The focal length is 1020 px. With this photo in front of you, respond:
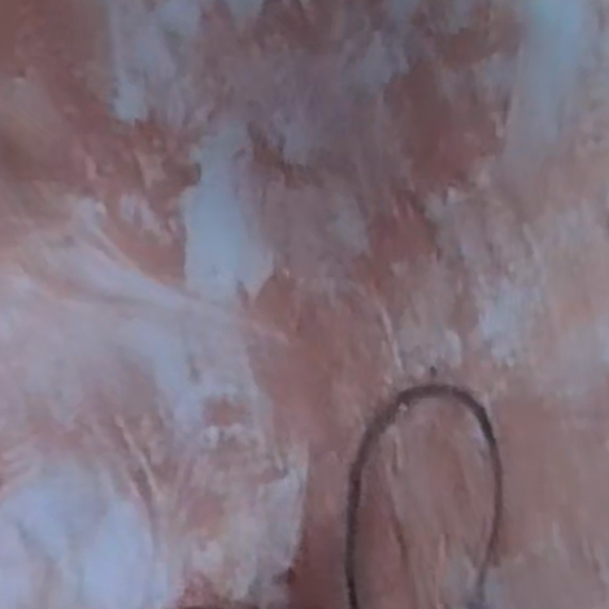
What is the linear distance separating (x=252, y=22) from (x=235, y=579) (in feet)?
1.796

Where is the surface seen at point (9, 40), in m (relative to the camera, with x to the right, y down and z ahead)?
(-0.282, -0.252, 0.944)

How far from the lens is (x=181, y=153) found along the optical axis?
98.8 centimetres

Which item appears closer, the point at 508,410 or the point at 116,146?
the point at 116,146

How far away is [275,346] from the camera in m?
1.022

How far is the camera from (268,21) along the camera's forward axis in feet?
3.255

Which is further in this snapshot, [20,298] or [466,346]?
[466,346]

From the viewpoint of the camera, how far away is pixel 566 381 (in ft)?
3.560

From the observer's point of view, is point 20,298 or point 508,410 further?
point 508,410

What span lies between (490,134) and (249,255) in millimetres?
277

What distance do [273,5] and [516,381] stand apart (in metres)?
0.454

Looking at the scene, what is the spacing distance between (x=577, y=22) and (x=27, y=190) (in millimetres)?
589

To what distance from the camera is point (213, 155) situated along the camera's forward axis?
0.989 metres

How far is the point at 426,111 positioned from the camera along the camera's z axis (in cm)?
103.5

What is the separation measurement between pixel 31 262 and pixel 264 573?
1.247ft

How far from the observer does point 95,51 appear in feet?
3.168

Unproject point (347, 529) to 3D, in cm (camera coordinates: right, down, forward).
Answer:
(4.1, 22.2, 104.7)

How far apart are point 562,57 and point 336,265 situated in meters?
0.322

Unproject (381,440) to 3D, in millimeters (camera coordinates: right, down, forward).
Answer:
(76, 135, 1048)

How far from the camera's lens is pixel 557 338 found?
42.39 inches

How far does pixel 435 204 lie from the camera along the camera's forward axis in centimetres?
104.1
